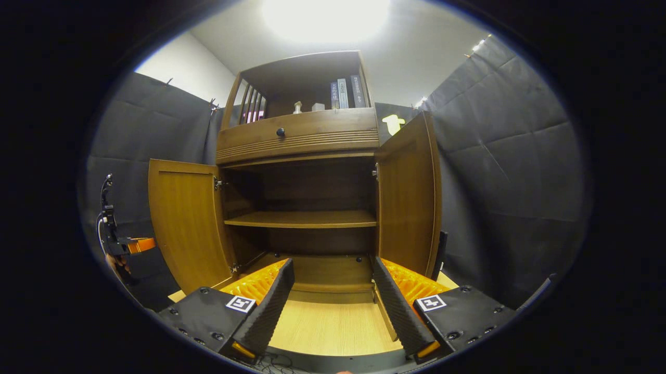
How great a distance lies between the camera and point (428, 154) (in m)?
0.17

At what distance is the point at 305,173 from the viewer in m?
0.81

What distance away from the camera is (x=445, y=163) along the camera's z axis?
3.098 feet

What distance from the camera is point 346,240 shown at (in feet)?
2.71

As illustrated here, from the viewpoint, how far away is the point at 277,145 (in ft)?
1.52

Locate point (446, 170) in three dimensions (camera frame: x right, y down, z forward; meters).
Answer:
(0.747, -0.156, 0.940)

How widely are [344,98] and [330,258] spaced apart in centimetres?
84.1

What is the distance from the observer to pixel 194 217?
0.38m

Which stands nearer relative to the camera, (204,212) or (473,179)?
(204,212)

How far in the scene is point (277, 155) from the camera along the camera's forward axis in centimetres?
46.4

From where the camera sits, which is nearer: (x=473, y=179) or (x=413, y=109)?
(x=473, y=179)

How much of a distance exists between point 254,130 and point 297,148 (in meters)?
0.18

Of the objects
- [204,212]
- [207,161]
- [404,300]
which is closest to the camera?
[404,300]

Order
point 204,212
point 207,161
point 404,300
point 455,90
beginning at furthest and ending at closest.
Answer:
point 207,161
point 455,90
point 204,212
point 404,300

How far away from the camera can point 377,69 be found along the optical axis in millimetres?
1225

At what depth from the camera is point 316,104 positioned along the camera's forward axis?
71.3 centimetres

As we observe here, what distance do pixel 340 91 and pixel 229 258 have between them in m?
0.90

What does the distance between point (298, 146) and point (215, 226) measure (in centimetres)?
43.0

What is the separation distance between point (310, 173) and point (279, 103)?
0.55 metres

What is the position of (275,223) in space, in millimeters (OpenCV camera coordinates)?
(-181, 114, 479)

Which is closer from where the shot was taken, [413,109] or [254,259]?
[254,259]

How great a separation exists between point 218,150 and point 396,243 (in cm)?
63.9

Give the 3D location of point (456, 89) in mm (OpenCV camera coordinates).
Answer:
(774, -730, 653)
